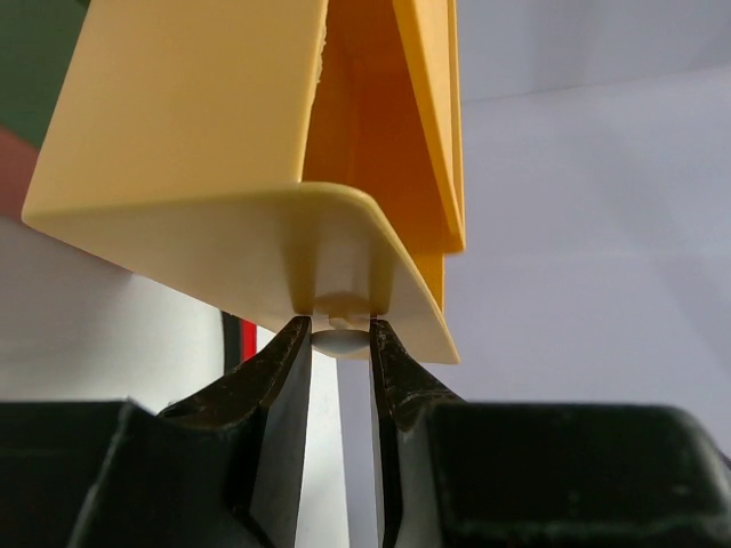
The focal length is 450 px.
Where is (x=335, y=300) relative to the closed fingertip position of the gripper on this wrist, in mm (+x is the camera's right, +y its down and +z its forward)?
(-1, -10, -24)

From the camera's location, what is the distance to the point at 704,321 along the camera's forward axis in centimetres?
61.0

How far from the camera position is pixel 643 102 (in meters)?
0.62

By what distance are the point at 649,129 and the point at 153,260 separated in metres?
0.72

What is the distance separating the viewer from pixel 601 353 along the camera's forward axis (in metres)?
0.65

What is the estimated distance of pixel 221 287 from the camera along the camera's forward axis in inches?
4.66

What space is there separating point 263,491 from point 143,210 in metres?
0.05

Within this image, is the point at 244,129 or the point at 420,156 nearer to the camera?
the point at 244,129

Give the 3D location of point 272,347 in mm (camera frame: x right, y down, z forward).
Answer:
(-21, 18, 114)

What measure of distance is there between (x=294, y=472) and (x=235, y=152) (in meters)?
0.08

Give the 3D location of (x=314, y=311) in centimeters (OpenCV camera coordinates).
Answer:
(-1.3, 1.0, 13.8)

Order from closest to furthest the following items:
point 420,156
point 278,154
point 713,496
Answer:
point 713,496
point 278,154
point 420,156

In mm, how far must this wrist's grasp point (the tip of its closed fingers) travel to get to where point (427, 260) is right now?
102

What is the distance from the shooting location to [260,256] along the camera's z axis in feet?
0.31

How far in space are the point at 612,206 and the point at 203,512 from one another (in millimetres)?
709

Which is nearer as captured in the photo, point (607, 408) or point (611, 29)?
point (607, 408)

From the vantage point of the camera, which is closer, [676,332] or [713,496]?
[713,496]

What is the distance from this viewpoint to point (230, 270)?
4.12 inches

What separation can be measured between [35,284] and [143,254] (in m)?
0.19

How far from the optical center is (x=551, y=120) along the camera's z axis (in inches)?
25.79

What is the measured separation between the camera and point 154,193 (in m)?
0.07

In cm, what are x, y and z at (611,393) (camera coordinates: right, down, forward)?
(37.0, 16.7, 64.6)

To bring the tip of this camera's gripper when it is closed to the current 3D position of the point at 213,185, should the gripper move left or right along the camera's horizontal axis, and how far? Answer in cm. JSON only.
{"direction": "left", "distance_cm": 1.7}

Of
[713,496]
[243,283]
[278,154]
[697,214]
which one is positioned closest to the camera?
[713,496]

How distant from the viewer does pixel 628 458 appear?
0.03m

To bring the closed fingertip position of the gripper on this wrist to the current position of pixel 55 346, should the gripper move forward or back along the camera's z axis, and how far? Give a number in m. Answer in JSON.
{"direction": "forward", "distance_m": 0.097}

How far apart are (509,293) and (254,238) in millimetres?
648
